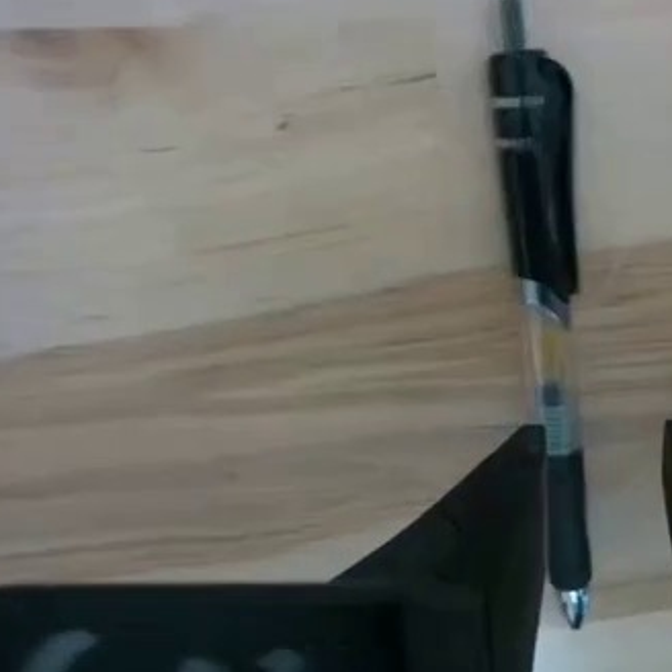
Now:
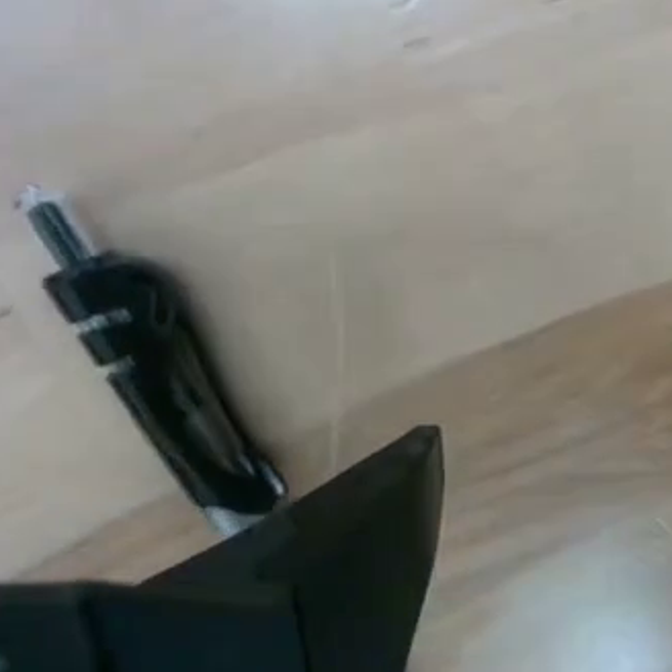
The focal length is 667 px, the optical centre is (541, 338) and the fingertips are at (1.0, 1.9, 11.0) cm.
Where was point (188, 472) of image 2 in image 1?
[523, 250]
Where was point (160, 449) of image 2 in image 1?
[512, 225]
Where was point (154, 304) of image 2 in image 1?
[561, 100]
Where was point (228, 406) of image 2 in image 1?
[567, 206]
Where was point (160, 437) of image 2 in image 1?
[518, 214]
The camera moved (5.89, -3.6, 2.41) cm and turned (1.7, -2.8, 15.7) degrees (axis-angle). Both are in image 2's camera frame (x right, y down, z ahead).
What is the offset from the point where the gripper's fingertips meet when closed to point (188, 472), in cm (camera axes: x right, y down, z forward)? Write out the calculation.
In image 1: (523, 250)
Lens distortion: small
Corrected for the turn = (523, 250) rotated by (-1.7, 2.8, -15.7) degrees = (535, 274)
Disparity in x = 535 - 188 = 347 px
Pixels from centre = 535 - 541 = -6 px
Depth = (focal length * move right - pixels from centre * move ahead) / disparity = (667 * 5.89 - (-6) * 2.41) / 347 = (3928.63 - (-14.46)) / 347 = 3943.09 / 347 = 11.4 cm
Right of the camera = (x - centre x) * depth / focal length = (188 - 541) * 11.4 / 667 = -6.0 cm
Down from the camera = (y - centre y) * depth / focal length = (472 - 338) * 11.4 / 667 = 2.3 cm
From the fingertips = (right, down, depth) - fingertips = (-6.0, 2.3, 11.4) - (1.0, 1.9, 11.0) = (-7.0, 0.4, 0.4) cm
Would the fingertips close on that exact spot? no
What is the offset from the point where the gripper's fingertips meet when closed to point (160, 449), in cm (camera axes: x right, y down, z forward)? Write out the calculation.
In image 1: (512, 225)
Lens distortion: small
Corrected for the turn = (512, 225) rotated by (-1.7, 2.8, -15.7) degrees = (518, 253)
Disparity in x = 518 - 160 = 358 px
Pixels from centre = 518 - 541 = -23 px
Depth = (focal length * move right - pixels from centre * move ahead) / disparity = (667 * 5.89 - (-23) * 2.41) / 358 = (3928.63 - (-55.43)) / 358 = 3984.06 / 358 = 11.1 cm
Right of the camera = (x - centre x) * depth / focal length = (160 - 541) * 11.1 / 667 = -6.3 cm
Down from the camera = (y - centre y) * depth / focal length = (449 - 338) * 11.1 / 667 = 1.8 cm
From the fingertips = (right, down, depth) - fingertips = (-6.3, 1.8, 11.1) - (1.0, 1.9, 11.0) = (-7.3, -0.1, 0.1) cm
Would the fingertips close on that exact spot? no
